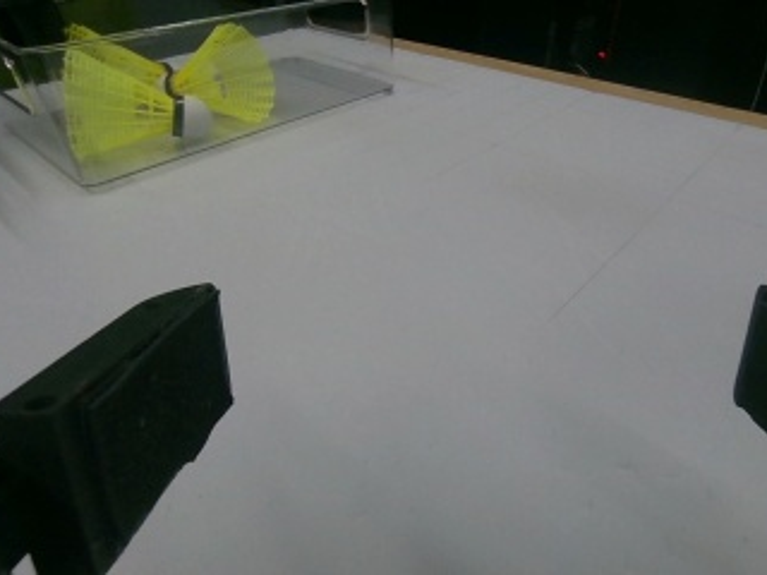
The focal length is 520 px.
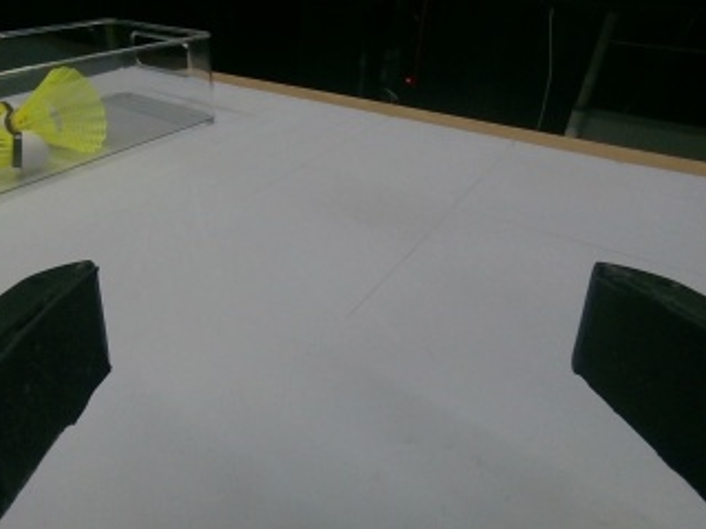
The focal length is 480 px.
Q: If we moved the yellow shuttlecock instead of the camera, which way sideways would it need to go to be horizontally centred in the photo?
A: Right
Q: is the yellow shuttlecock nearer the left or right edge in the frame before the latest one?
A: Left
